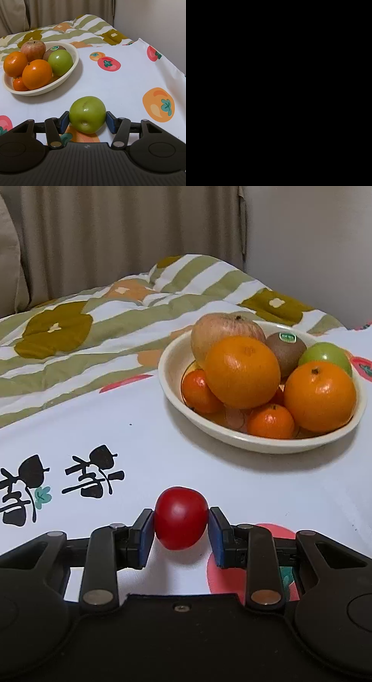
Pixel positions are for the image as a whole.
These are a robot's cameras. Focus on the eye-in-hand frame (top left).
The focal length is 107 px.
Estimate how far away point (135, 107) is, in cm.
18.3
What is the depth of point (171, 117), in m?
0.16
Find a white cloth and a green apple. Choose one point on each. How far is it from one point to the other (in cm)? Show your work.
White cloth: pixel (121, 89), depth ≈ 21.3 cm
Green apple: pixel (87, 114), depth ≈ 11.6 cm
Offset across the image ≈ 7.6 cm
Depth offset = 21.3 - 11.6 = 9.7 cm
Distance = √(offset across the image² + depth offset²) = √(7.6² + 9.7²) = 12.3 cm
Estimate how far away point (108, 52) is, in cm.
30.4
